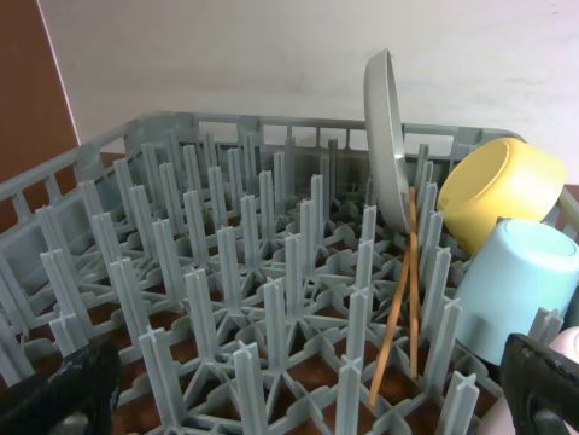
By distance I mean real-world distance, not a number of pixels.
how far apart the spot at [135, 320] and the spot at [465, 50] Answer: 0.505 m.
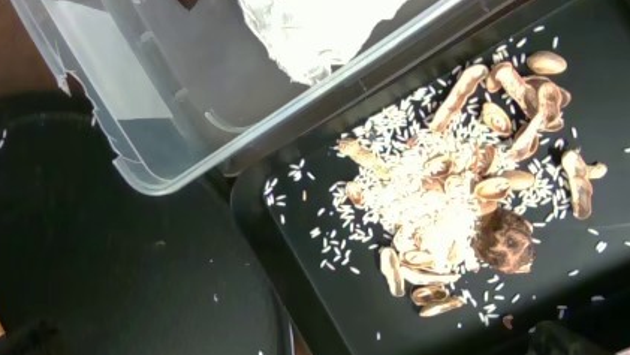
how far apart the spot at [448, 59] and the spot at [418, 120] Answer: 0.041 m.
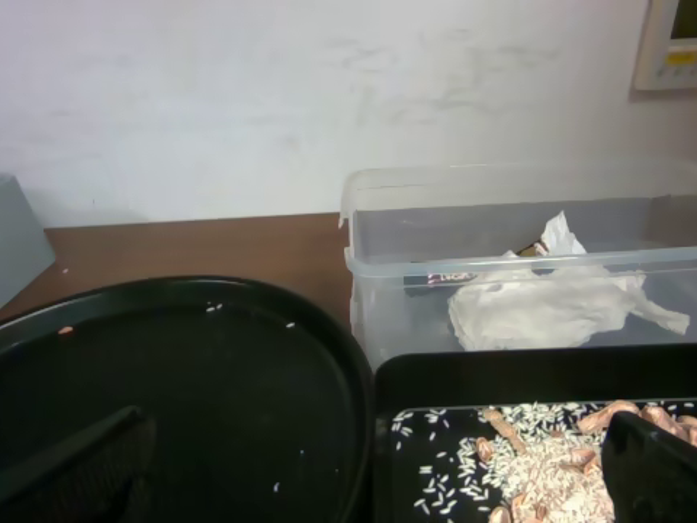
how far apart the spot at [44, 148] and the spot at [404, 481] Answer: 0.585 m.
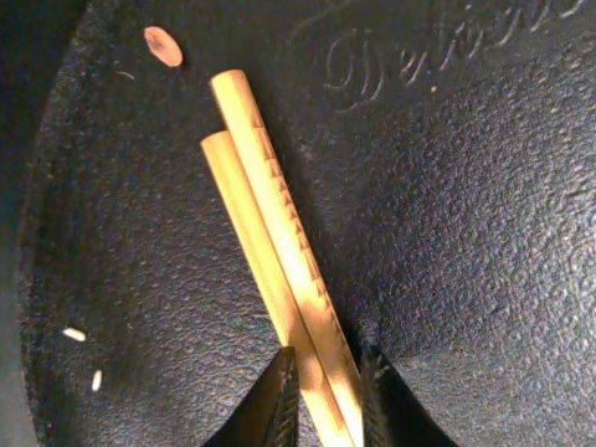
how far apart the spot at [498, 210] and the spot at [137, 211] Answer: 0.089 m.
